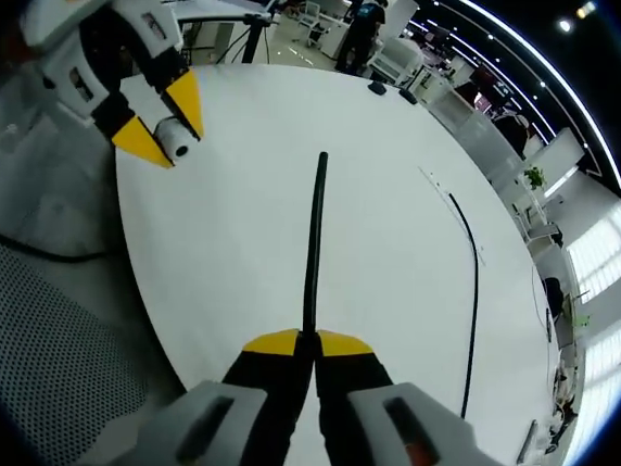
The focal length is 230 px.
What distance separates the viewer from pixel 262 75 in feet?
1.475

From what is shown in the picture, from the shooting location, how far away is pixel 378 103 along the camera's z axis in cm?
62.8

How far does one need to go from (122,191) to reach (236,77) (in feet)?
1.205

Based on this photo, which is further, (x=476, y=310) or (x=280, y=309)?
(x=476, y=310)

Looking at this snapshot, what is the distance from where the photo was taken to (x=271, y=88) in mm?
428

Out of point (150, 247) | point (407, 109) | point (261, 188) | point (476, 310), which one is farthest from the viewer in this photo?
point (407, 109)

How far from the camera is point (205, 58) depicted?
164.7 cm

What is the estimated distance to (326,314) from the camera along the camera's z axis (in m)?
0.230

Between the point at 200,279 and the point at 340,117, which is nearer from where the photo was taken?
the point at 200,279

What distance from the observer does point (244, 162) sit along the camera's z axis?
11.45 inches

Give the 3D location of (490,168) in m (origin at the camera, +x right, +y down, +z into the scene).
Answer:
(1.028, -0.365, 0.978)

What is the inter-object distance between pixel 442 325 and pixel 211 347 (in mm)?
308

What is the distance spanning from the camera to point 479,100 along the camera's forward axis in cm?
199.2

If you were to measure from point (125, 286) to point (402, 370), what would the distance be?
0.317 m

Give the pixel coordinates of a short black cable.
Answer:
[312,246]

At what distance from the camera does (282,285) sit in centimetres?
22.9

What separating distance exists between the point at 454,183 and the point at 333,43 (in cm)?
409.3

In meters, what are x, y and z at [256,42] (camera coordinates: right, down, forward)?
(-0.170, -0.597, 0.522)
